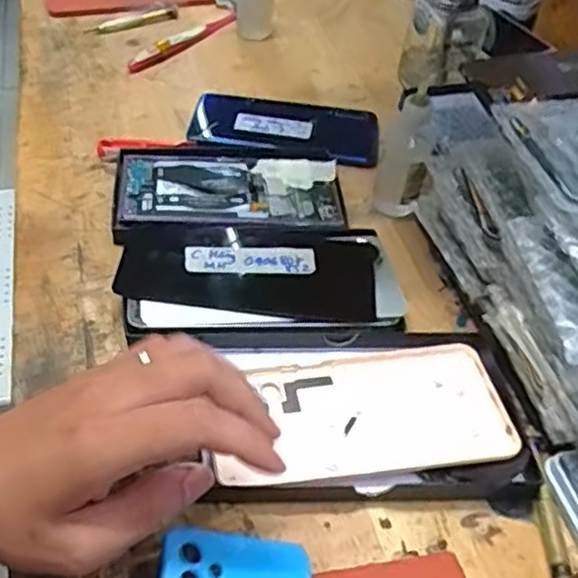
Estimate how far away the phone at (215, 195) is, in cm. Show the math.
Edge pixels: (113, 198), (338, 180)
Real size across the line of sight ≈ 17.0 cm
Apparent size = √((338 - 113)² + (198 - 180)²) = 226 px
Focal length ≈ 700 px
Depth = focal length · real size / apparent size = 700 · 17.0 / 226 = 52.7 cm
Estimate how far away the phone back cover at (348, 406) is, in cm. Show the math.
Edge pixels: (213, 454), (522, 441)
Real size across the line of sight ≈ 17.2 cm
Apparent size = √((522 - 213)² + (454 - 441)²) = 309 px
Depth = focal length · real size / apparent size = 700 · 17.2 / 309 = 39.0 cm
